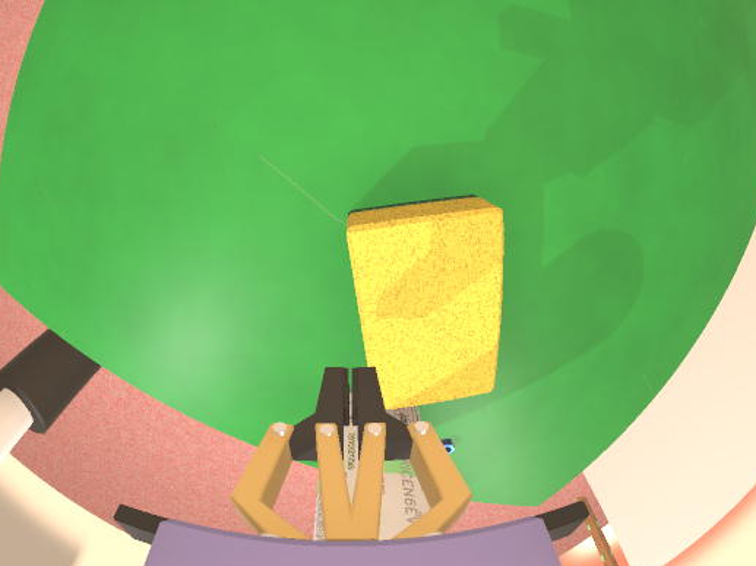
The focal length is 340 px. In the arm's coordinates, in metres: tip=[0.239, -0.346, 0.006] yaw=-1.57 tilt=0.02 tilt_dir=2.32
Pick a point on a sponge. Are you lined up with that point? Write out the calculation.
Sponge: at (429, 296)
Going straight down, the gripper lands at: (351, 310)
Error right in the picture ≈ 0.035 m
Error up in the picture ≈ 0.026 m
Picture right, in the arm's axes = (cos(yaw), sin(yaw)) = (cos(-1.57), sin(-1.57)) = (0.001, -1.000)
Picture up, in the arm's axes = (-sin(yaw), cos(yaw)) = (1.000, 0.001)
Move = error right × picture right + error up × picture up = 0.035 × (0.001, -1.000) + 0.026 × (1.000, 0.001) = (0.026, -0.035) m
New position = tip + move = (0.239, -0.346) + (0.026, -0.035) = (0.265, -0.381) m
Distance to move = √(0.026² + (-0.035)²) = 0.044 m
Lined up (within 0.02 m)? 0.044 ≥ 0.02, so no
